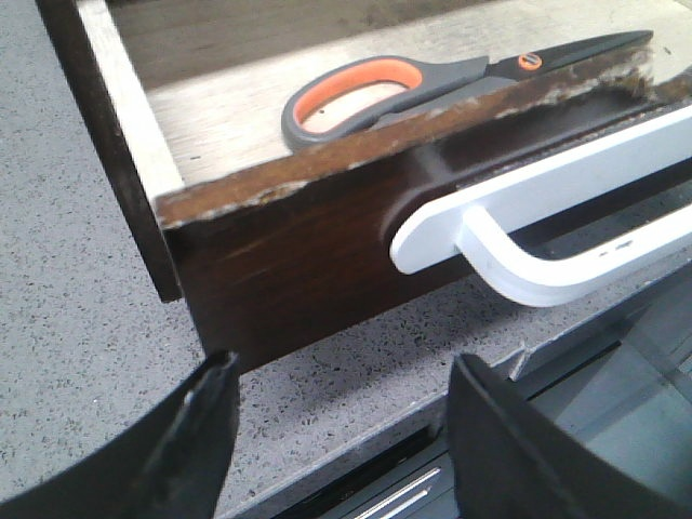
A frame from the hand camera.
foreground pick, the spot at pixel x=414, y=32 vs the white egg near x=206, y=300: Not in view.
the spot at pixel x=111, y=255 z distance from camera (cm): 33.3
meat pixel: No meat in view.
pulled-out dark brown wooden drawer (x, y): x=314, y=253
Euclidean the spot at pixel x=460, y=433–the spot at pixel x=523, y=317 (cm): 21.2
